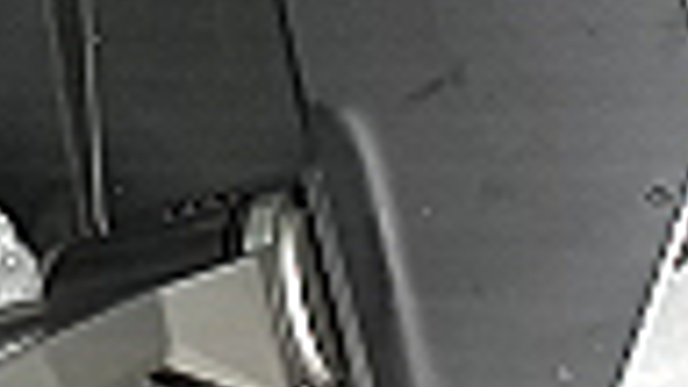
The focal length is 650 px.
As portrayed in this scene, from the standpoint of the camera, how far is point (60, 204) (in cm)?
50.0

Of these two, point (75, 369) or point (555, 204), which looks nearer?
point (75, 369)

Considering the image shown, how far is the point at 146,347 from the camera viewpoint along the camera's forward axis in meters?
0.241

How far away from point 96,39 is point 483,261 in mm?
356

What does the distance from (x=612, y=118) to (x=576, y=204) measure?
0.051 metres

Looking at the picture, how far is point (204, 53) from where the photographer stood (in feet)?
1.588

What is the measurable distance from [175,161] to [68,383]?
0.300 m

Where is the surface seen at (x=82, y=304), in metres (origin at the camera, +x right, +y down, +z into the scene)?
(-0.104, 0.044, 0.251)

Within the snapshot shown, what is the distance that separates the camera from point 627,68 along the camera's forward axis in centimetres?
37.2

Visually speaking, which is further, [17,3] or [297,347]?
[17,3]

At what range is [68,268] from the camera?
371 mm

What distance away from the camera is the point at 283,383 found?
32.2 cm

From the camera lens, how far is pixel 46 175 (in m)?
0.500

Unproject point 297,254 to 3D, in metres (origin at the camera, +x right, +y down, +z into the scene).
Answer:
(-0.025, 0.032, 0.344)

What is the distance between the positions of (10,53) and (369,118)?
31.5 cm

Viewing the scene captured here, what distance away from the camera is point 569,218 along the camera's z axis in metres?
0.375

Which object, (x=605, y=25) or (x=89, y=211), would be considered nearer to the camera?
(x=605, y=25)

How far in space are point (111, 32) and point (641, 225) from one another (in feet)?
1.339

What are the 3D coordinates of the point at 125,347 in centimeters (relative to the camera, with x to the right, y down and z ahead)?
(-7.9, 5.6, 22.9)

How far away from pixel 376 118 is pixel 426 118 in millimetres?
31

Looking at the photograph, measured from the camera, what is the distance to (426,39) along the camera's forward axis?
1.318 feet

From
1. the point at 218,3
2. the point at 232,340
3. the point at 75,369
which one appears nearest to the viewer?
the point at 75,369

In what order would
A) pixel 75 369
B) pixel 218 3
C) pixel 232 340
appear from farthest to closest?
1. pixel 218 3
2. pixel 232 340
3. pixel 75 369
